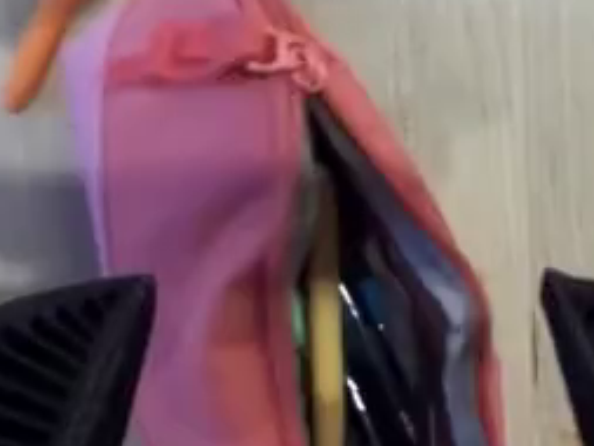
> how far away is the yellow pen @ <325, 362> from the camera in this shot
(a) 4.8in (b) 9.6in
(b)
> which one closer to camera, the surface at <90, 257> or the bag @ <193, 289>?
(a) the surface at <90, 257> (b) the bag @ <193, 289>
(b)
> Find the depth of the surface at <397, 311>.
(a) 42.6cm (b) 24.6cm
(b)
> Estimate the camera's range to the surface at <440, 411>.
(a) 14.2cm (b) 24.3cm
(b)
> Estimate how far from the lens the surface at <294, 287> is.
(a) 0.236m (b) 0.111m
(a)
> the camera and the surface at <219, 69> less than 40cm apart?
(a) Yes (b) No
(a)
